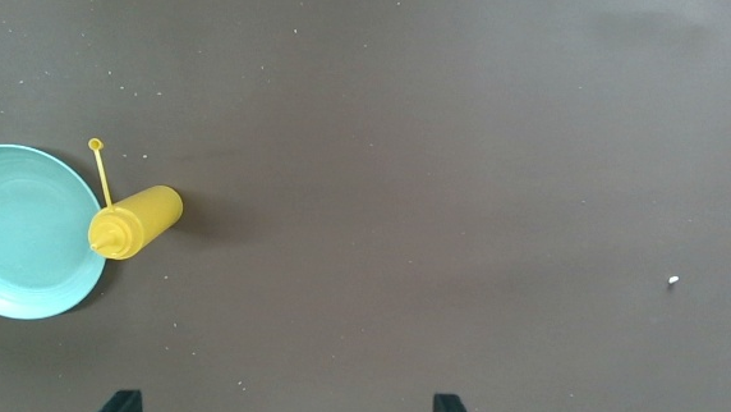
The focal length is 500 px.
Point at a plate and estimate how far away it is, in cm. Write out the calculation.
Location: (8, 213)
Opposite edges: (14, 145), (14, 317)
Size in pixels = 317 - 145 = 172 px
Physical size ~ 19.7 cm
Depth = focal length * physical size / size in pixels = 500 * 19.7 / 172 = 57.3 cm
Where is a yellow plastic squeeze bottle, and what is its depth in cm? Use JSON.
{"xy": [133, 221], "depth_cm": 42.6}
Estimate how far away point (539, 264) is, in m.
0.59
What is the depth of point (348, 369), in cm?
61.1
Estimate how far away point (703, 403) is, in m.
0.63
